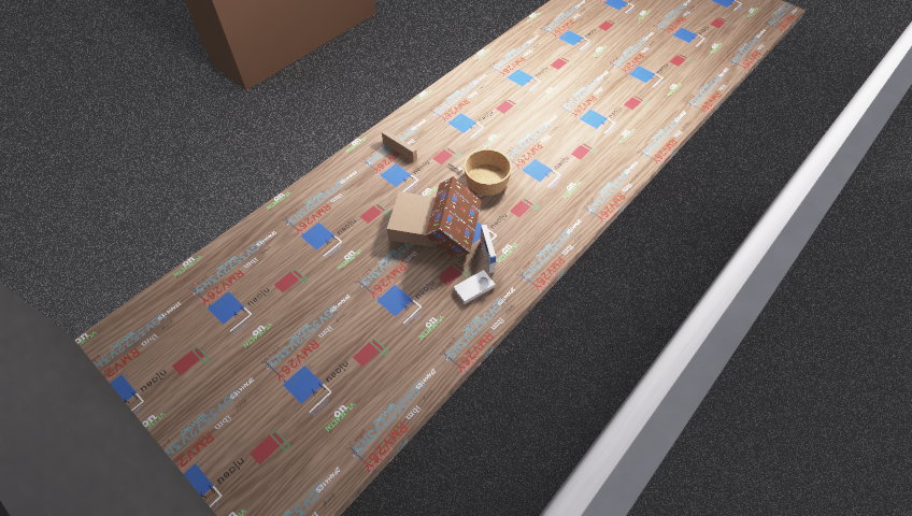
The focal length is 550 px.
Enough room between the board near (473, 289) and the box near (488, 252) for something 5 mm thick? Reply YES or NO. YES.
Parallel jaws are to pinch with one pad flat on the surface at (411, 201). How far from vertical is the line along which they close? Around 0°.
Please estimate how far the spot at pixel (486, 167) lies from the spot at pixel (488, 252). Around 269 mm.
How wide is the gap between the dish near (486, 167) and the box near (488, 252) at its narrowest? Around 113 mm.
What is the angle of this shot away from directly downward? Around 33°.
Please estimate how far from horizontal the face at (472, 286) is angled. Around 1°.
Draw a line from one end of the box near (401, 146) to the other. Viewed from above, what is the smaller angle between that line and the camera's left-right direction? Around 39°.
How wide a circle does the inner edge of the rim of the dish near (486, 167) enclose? Around 97 mm.
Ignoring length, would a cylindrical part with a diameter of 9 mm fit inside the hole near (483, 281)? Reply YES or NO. YES.
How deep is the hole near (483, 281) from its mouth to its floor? Around 6 mm.
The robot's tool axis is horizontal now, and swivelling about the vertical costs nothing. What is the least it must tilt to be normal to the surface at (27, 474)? Around 0°.
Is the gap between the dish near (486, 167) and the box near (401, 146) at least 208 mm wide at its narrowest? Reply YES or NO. NO.
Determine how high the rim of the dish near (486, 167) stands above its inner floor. Around 40 mm.
